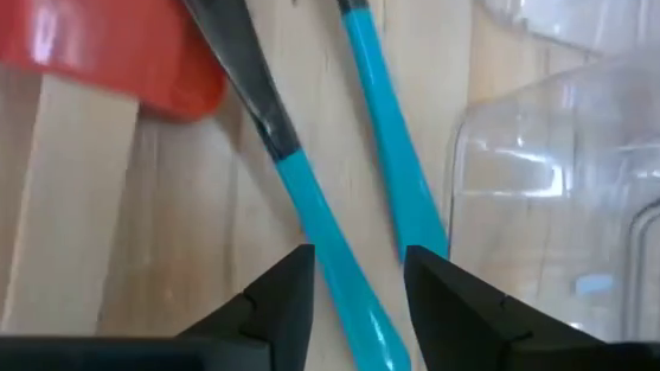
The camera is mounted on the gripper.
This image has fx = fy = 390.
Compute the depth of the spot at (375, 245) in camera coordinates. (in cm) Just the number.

14.9

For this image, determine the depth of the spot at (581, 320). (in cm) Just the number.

21.2

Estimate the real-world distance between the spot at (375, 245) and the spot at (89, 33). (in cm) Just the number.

11.1

